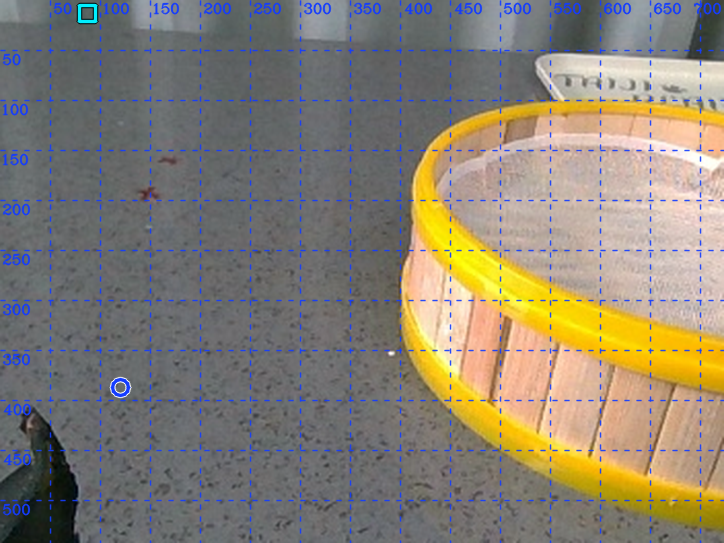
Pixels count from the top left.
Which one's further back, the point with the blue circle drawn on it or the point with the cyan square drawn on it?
The point with the cyan square drawn on it
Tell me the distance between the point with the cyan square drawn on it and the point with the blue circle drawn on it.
55.7cm
